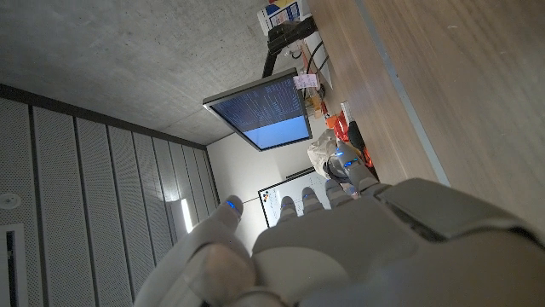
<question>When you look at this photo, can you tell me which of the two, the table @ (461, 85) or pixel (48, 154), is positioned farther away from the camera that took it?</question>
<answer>pixel (48, 154)</answer>
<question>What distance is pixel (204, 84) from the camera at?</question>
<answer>1.53 m</answer>
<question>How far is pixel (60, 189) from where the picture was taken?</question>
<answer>1.08 m</answer>
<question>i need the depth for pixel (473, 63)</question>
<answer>0.14 m</answer>
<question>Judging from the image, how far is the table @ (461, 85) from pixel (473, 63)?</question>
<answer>0.02 m</answer>
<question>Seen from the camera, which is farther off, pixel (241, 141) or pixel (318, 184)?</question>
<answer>pixel (241, 141)</answer>
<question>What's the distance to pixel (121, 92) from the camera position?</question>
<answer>1.33 m</answer>
